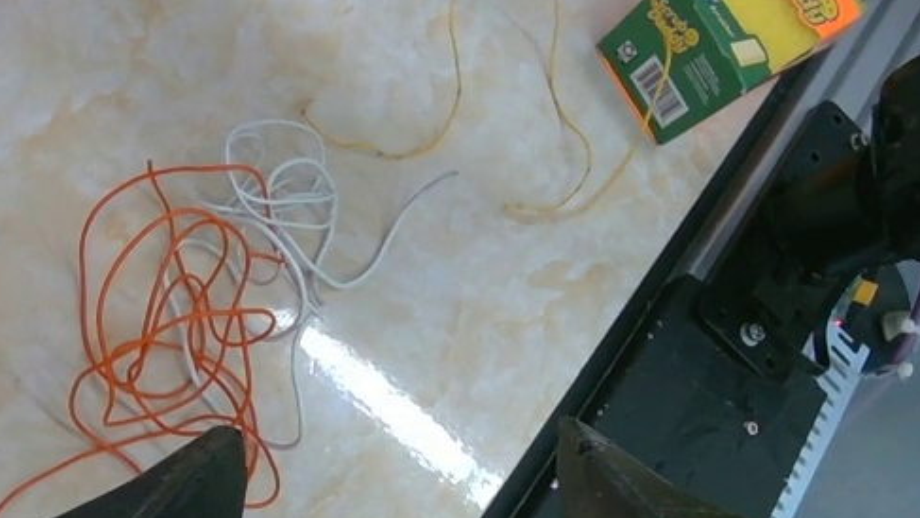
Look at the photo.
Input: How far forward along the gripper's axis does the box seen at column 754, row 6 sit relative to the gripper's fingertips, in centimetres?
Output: 30.1 centimetres
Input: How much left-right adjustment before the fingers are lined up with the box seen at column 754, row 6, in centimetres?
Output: 18.4 centimetres to the right
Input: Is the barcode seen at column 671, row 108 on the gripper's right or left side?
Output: right
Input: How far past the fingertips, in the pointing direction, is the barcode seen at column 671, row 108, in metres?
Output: 0.284 metres
